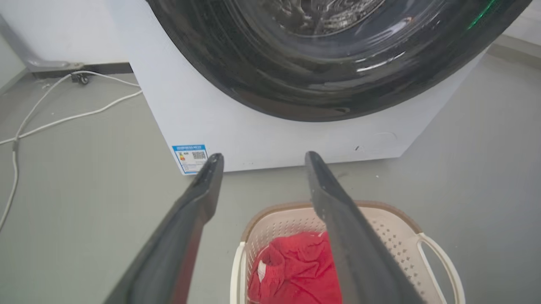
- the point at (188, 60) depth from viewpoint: 28.1 cm
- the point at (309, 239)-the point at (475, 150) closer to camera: The point at (309, 239)
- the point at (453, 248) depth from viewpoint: 45.9 cm
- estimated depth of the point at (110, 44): 85.8 cm
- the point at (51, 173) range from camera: 58.4 cm
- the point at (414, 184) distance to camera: 57.8 cm
